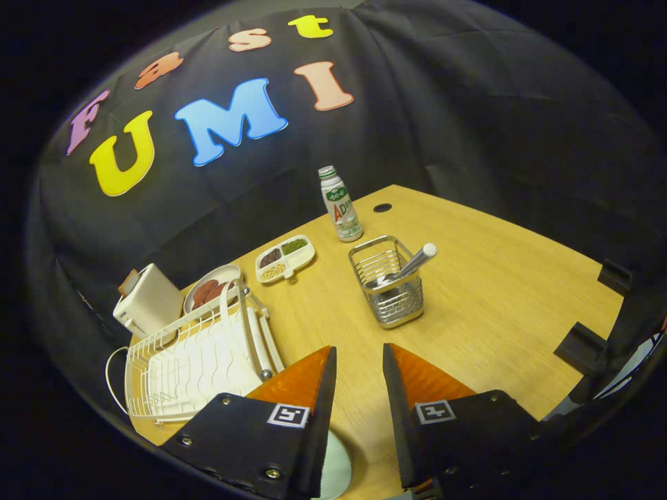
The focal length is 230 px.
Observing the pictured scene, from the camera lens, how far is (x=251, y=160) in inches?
27.79

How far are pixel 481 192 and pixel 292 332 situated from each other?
85.1 centimetres

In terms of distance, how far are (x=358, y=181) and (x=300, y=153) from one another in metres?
0.266

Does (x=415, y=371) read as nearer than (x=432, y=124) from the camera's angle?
Yes

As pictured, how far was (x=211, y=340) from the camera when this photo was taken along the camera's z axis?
37.0cm

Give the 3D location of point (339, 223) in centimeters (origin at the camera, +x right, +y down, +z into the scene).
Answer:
(1.2, -6.8, 49.9)

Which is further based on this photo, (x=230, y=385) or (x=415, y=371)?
(x=230, y=385)

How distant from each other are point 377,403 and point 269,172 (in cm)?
80.0

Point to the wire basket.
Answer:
(388, 289)

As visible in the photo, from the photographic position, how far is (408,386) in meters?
0.082

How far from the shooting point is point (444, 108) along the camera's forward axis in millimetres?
633

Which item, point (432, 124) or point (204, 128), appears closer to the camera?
point (204, 128)

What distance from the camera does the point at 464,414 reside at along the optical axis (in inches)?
1.89

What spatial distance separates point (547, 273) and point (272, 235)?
82.1 centimetres

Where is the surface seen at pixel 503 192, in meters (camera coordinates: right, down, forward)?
(0.603, -0.250, 0.631)

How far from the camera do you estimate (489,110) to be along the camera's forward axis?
0.480 metres

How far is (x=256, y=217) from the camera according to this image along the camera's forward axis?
30.97 inches

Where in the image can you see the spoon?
[413,263]

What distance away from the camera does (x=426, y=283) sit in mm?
321
